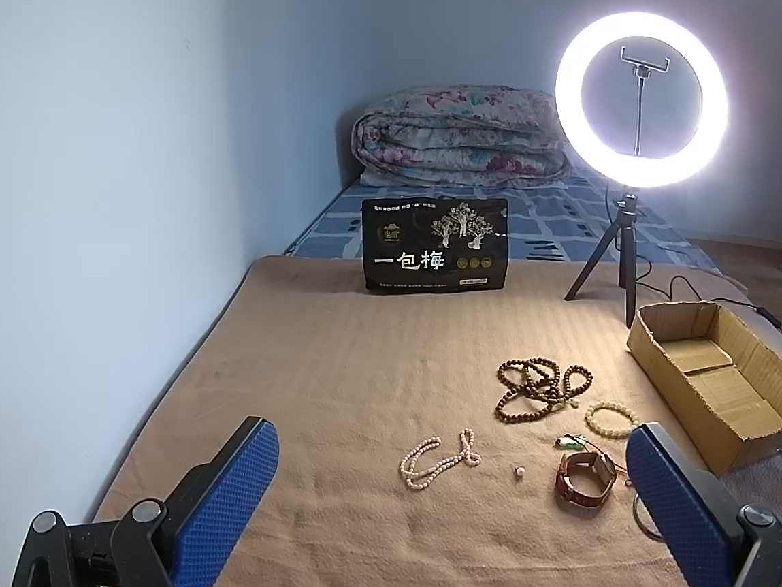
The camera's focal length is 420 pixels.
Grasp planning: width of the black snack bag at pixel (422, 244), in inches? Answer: Something like 6.0 in.
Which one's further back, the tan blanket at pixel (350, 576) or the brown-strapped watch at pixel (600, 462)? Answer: The brown-strapped watch, it's more distant.
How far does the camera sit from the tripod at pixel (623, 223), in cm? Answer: Looks like 60.4 cm.
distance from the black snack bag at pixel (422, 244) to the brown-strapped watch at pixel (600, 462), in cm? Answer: ~42.9 cm
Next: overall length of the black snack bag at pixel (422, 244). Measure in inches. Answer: It comes to about 9.2 in.
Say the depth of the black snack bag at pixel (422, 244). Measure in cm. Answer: Estimated at 66.4 cm.
